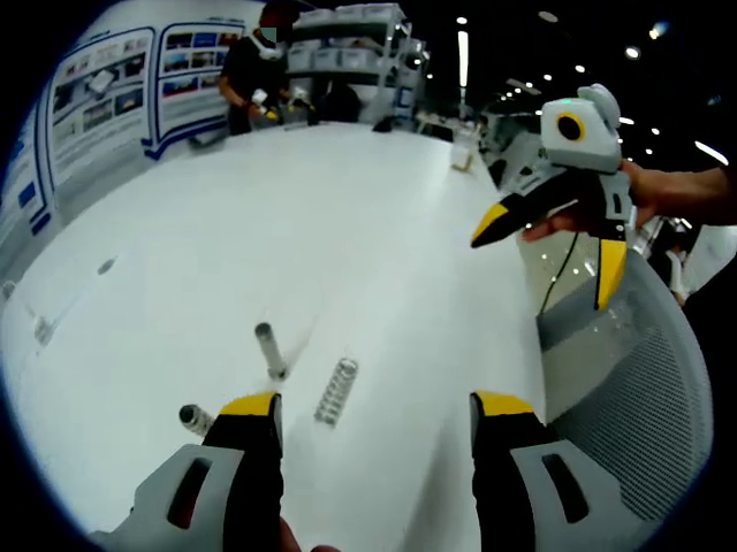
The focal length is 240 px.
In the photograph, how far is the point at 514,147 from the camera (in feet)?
3.140

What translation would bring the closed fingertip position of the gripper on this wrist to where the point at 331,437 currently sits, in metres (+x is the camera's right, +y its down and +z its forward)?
(-0.032, 0.048, 0.025)

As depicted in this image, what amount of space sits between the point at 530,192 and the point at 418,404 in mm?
203

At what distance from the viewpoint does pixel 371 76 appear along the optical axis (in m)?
1.627

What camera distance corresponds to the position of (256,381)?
6.36 inches

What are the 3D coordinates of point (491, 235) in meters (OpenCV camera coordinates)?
(0.103, -0.041, 0.193)

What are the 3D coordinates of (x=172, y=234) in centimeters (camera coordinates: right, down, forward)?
(-31.1, -7.5, 28.0)

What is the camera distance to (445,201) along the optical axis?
0.472m

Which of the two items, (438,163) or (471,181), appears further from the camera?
(438,163)

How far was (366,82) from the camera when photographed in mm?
1820

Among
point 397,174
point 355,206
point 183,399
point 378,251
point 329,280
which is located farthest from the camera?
point 397,174

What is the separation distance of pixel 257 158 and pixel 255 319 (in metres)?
0.591

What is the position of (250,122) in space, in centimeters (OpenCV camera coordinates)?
(-65.8, -86.1, 99.2)

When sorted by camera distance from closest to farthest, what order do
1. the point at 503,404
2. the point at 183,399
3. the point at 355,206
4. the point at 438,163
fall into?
the point at 503,404 → the point at 183,399 → the point at 355,206 → the point at 438,163

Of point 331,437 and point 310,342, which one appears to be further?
point 310,342

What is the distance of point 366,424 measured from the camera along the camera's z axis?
15.1 centimetres

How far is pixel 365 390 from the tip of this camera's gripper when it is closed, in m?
0.062

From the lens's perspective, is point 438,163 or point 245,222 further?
point 438,163

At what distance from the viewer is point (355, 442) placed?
14.1cm

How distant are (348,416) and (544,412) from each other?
7.00 inches

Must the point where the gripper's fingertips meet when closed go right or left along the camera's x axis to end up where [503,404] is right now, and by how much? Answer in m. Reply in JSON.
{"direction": "right", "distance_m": 0.054}

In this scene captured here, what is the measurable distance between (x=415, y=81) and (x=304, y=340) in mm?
3344

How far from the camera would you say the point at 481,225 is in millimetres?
198

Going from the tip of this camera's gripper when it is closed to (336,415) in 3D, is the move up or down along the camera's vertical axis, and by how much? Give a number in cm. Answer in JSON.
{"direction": "down", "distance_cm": 3.5}

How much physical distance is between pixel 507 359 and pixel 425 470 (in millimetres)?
134

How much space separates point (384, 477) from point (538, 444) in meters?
0.112

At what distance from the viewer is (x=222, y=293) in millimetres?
218
